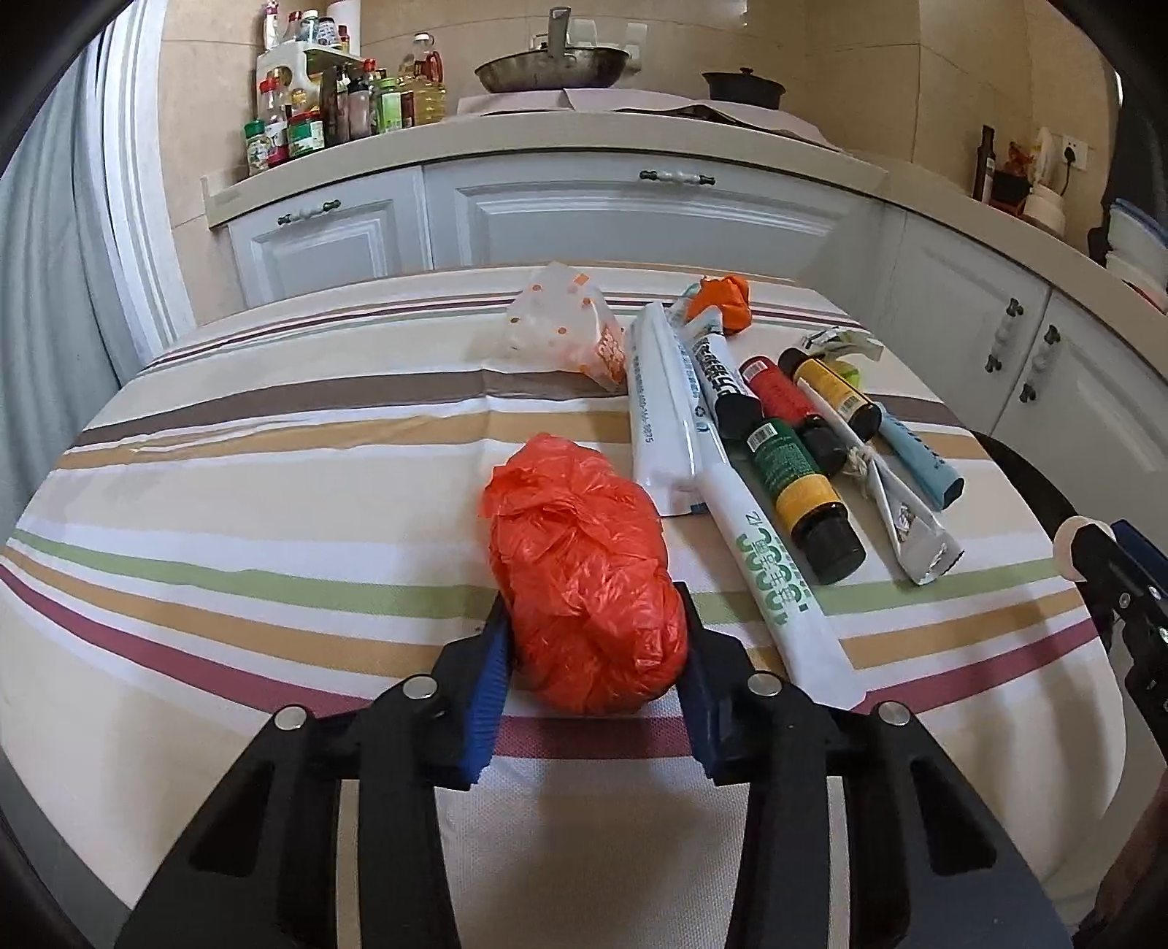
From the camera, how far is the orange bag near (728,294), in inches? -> ~10.1 in
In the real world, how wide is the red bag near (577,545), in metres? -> ~0.041 m
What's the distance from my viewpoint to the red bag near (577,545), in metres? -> ~0.100 m
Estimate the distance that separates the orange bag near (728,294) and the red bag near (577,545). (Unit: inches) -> ~8.9 in
